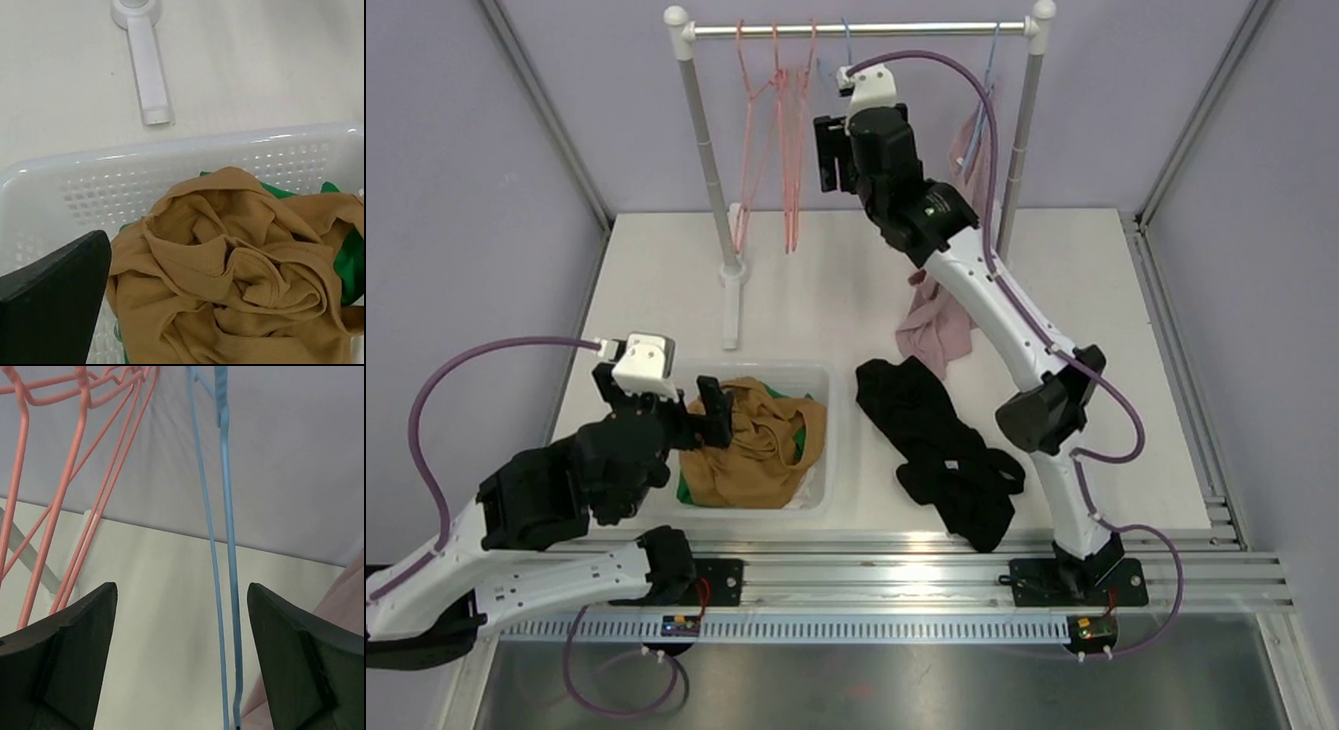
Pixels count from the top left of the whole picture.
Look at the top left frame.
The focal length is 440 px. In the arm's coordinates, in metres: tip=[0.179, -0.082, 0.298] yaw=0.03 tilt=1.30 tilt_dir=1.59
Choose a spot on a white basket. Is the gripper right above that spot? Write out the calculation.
White basket: at (32, 185)
Where the gripper would land: (232, 322)
Error right in the picture ≈ -0.172 m
Error up in the picture ≈ 0.110 m
Picture right, in the arm's axes = (cos(yaw), sin(yaw)) = (cos(0.03), sin(0.03)) = (1.000, 0.030)
Picture up, in the arm's axes = (-sin(yaw), cos(yaw)) = (-0.030, 1.000)
Move = error right × picture right + error up × picture up = -0.172 × (1.000, 0.030) + 0.110 × (-0.030, 1.000) = (-0.175, 0.105) m
New position = tip + move = (0.179, -0.082) + (-0.175, 0.105) = (0.004, 0.023) m
Length of the move = √((-0.175)² + 0.105²) = 0.204 m
Lined up (within 0.02 m)? 0.204 ≥ 0.02, so no
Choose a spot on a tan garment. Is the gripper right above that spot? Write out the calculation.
Tan garment: at (245, 297)
Where the gripper would land: (232, 322)
Error right in the picture ≈ 0.008 m
Error up in the picture ≈ 0.016 m
Picture right, in the arm's axes = (cos(yaw), sin(yaw)) = (cos(0.03), sin(0.03)) = (1.000, 0.030)
Picture up, in the arm's axes = (-sin(yaw), cos(yaw)) = (-0.030, 1.000)
Move = error right × picture right + error up × picture up = 0.008 × (1.000, 0.030) + 0.016 × (-0.030, 1.000) = (0.008, 0.016) m
New position = tip + move = (0.179, -0.082) + (0.008, 0.016) = (0.187, -0.066) m
Length of the move = √(0.008² + 0.016²) = 0.018 m
Lined up (within 0.02 m)? 0.018 < 0.02, so yes
